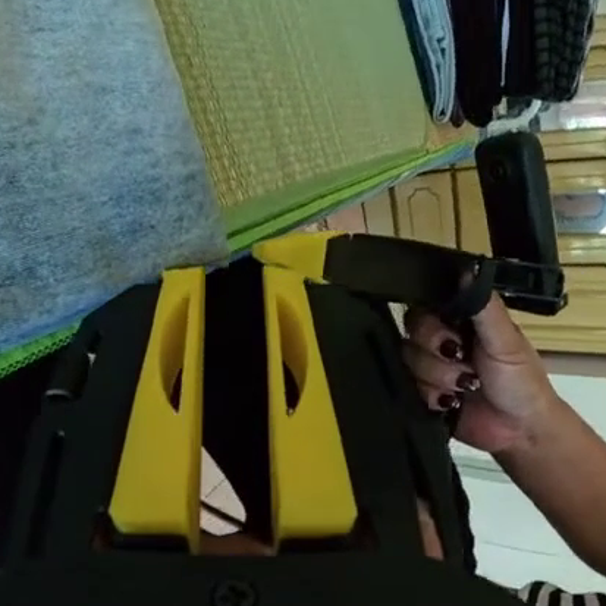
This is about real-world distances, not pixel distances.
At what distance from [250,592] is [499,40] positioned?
3.266ft

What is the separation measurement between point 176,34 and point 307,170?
18.7 cm

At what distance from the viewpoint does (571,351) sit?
1924 mm

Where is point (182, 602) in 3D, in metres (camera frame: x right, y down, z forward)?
(-0.015, 0.041, 0.047)

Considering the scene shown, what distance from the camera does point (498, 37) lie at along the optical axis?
0.72 m

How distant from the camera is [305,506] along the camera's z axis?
0.07 meters

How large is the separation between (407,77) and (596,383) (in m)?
1.78

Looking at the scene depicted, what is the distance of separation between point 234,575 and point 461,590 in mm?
34

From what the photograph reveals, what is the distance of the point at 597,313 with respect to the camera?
68.49 inches

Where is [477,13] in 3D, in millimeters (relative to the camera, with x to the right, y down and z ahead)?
(389, -591, 707)

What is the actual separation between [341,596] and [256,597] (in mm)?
12

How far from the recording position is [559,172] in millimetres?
1614

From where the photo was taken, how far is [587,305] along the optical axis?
1.76 metres

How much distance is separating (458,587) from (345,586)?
0.057 feet

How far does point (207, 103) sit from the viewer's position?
275 millimetres

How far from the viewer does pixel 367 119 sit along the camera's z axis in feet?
1.78

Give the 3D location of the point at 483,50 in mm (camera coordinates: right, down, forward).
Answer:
(402, -523, 746)

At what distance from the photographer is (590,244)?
1658mm
